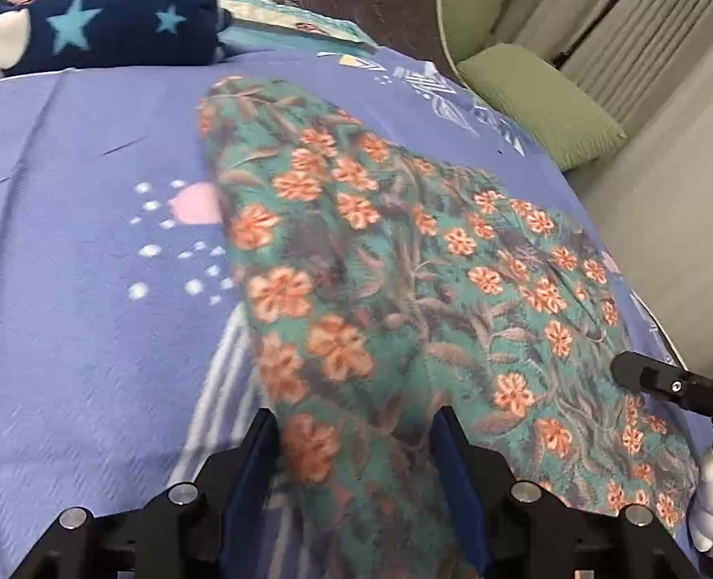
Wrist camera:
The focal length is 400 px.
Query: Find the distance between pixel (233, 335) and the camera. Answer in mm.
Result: Looks like 131 millimetres.
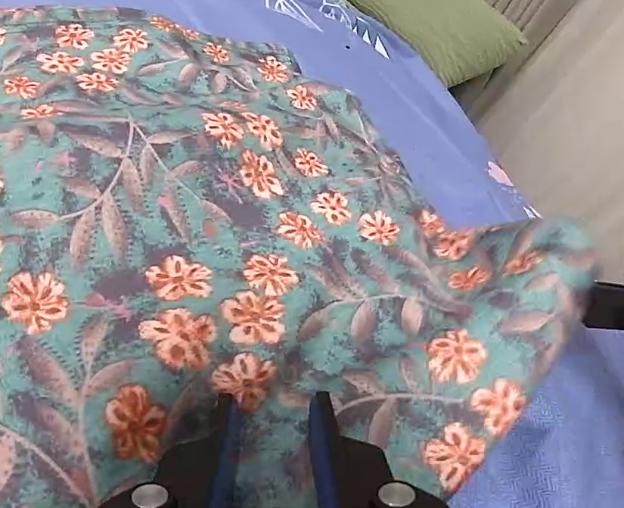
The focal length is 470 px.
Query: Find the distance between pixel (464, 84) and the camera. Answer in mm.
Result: Looks like 1144 millimetres.
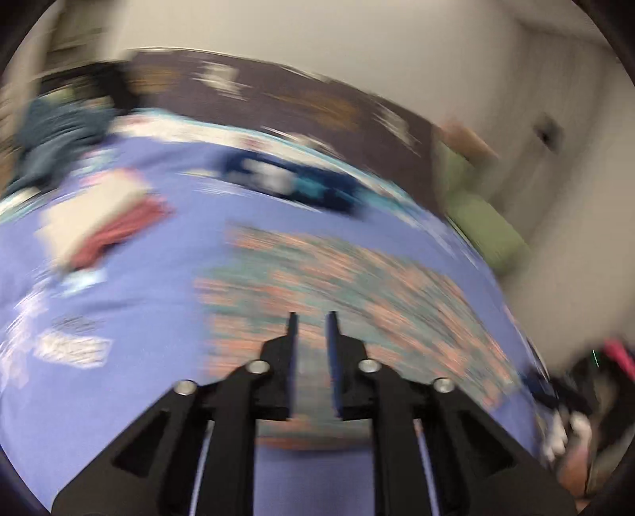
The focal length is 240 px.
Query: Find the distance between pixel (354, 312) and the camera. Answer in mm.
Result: Looks like 293 millimetres.
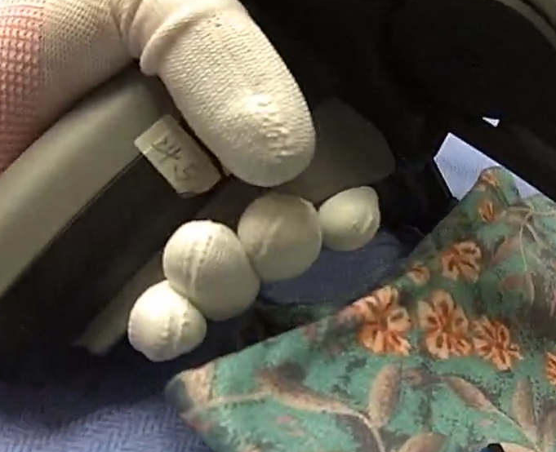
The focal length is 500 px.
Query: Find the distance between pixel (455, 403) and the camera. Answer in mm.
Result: Looks like 121 millimetres.
